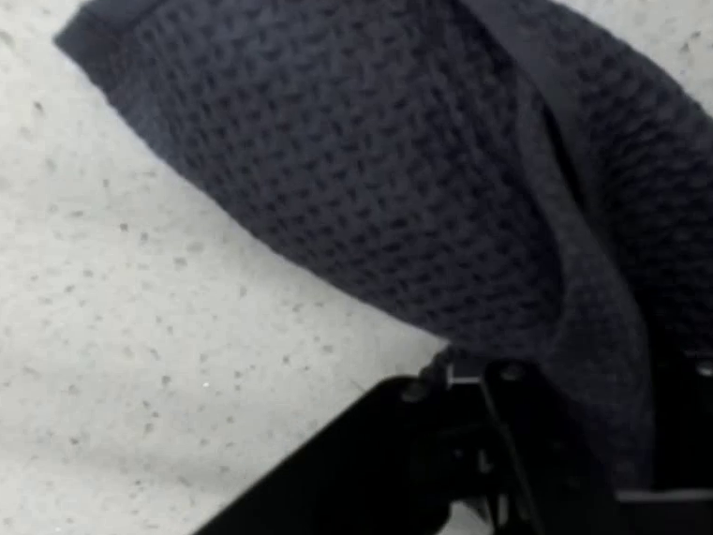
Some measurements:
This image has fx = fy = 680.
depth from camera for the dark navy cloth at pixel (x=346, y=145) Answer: It's roughly 13.5 centimetres from the lens.
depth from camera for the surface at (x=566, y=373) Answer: It's roughly 12.0 centimetres from the lens.
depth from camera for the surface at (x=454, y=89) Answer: It's roughly 13.2 centimetres from the lens.
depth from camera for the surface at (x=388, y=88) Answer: It's roughly 13.2 centimetres from the lens.
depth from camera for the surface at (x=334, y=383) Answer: It's roughly 18.8 centimetres from the lens.
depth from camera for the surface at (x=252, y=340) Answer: It's roughly 18.4 centimetres from the lens.
